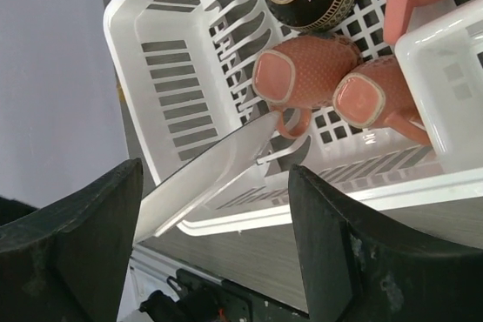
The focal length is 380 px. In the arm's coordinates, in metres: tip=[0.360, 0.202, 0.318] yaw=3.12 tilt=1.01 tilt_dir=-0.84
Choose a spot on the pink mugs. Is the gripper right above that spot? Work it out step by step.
Pink mugs: pixel (302, 70)
Where the gripper would land: (450, 101)
Gap right in the picture ≈ -0.098 m
Gap up in the picture ≈ 0.027 m
Picture right, in the arm's axes = (cos(yaw), sin(yaw)) = (cos(3.12), sin(3.12)) = (-1.000, 0.022)
Picture up, in the arm's axes = (-sin(yaw), cos(yaw)) = (-0.022, -1.000)
Move = gap right × picture right + gap up × picture up = -0.098 × (-1.000, 0.022) + 0.027 × (-0.022, -1.000) = (0.097, -0.029) m
Target = tip + move = (0.360, 0.202) + (0.097, -0.029) = (0.457, 0.173) m
Distance to move = √(0.097² + (-0.029)²) = 0.101 m
Lined up (within 0.02 m)? 0.101 ≥ 0.02, so no
